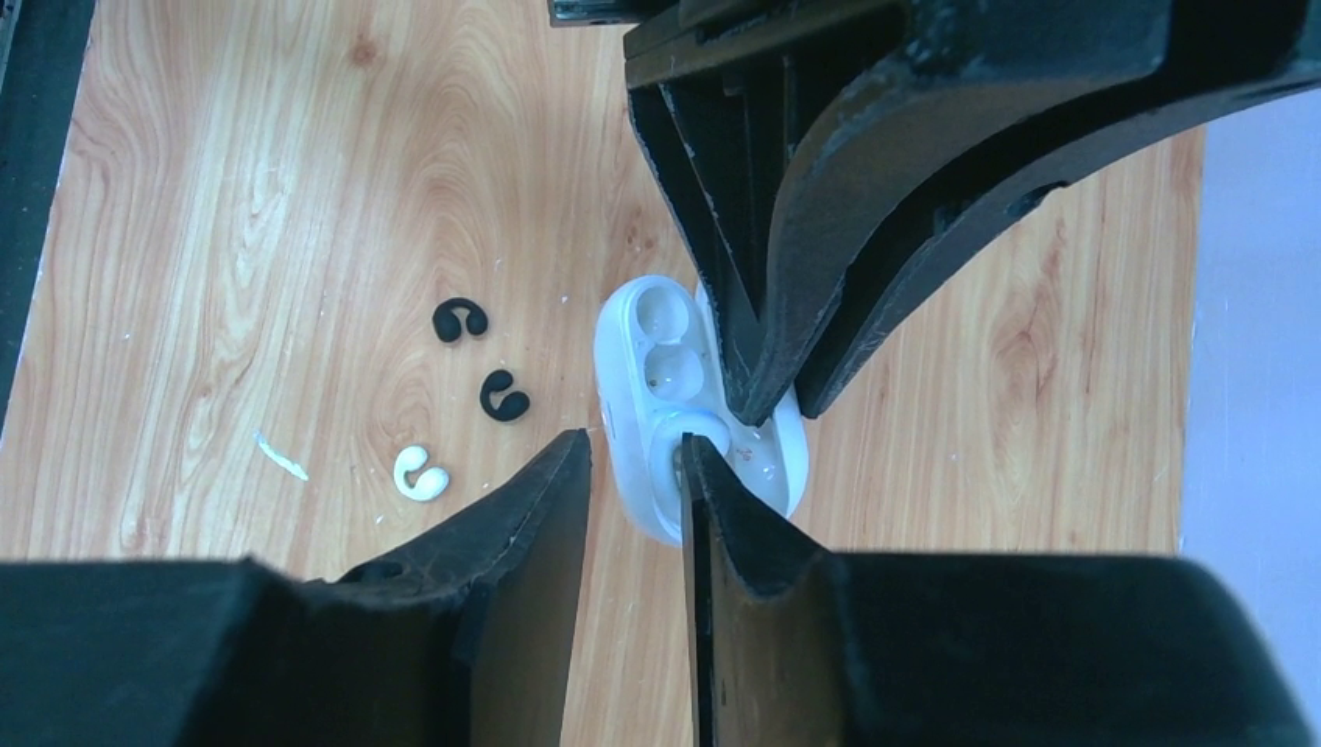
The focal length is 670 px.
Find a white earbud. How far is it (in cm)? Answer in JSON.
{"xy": [429, 486], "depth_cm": 33.4}
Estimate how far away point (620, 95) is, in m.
0.382
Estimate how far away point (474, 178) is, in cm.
35.6
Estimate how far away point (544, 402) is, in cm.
36.1
